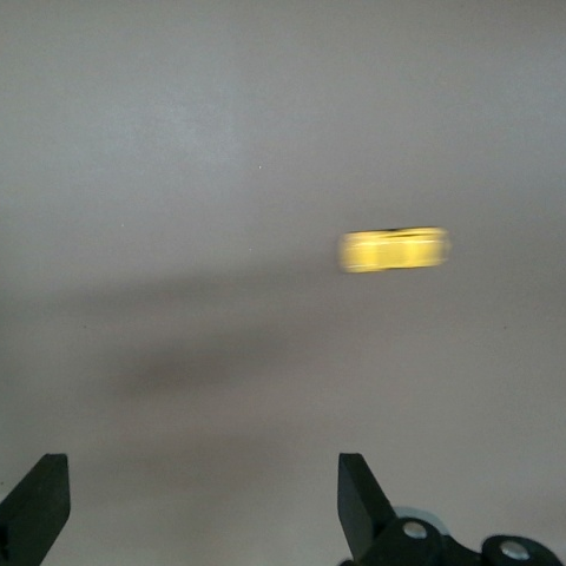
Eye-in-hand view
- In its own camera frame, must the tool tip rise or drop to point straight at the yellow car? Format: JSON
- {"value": "up"}
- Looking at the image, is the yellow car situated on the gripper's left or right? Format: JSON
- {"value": "right"}
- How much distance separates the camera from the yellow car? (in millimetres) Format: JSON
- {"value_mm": 523}
